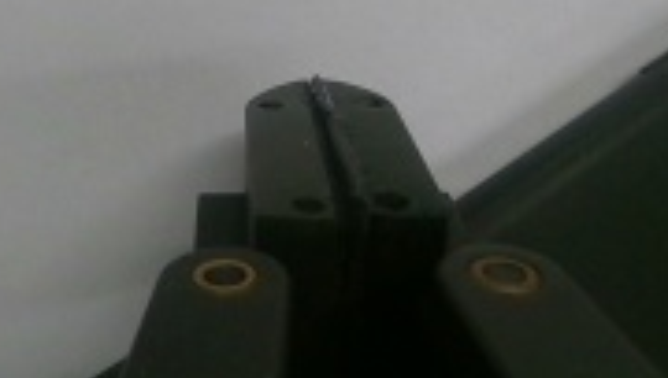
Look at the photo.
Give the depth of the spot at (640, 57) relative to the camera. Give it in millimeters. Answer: 127 mm
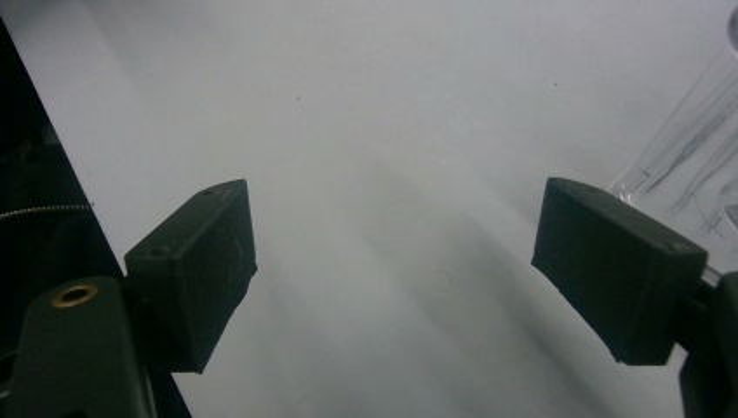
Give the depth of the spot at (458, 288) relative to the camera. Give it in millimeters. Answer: 129 mm
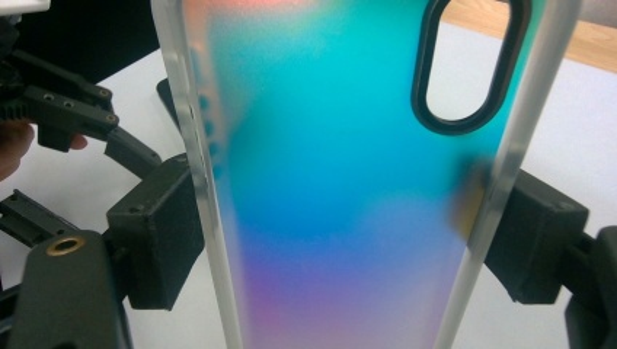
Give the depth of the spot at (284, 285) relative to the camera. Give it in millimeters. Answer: 93 mm
